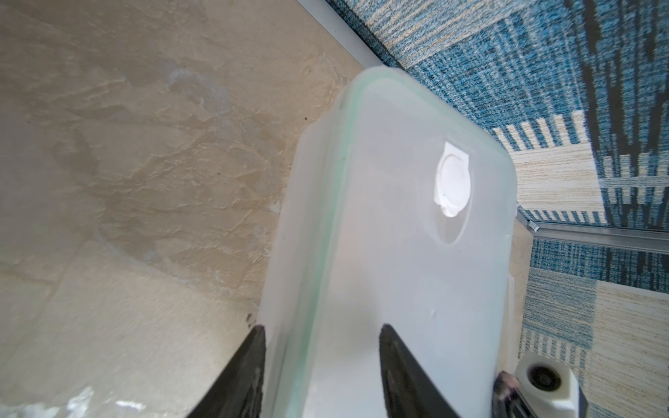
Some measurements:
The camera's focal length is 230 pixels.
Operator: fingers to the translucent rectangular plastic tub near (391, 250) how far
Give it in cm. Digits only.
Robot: 5
